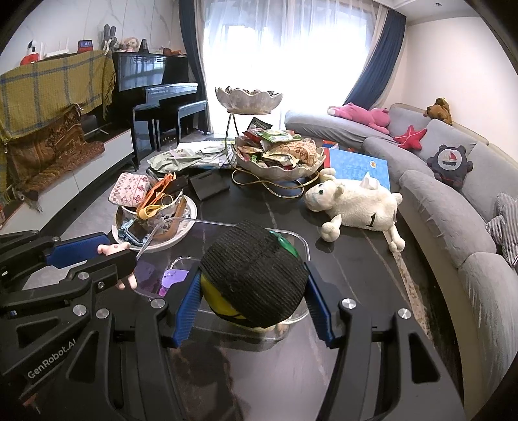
camera depth of the black knit cap at <261, 279>:
0.084 m
the black knit cap at <261, 279> real width:
0.036 m
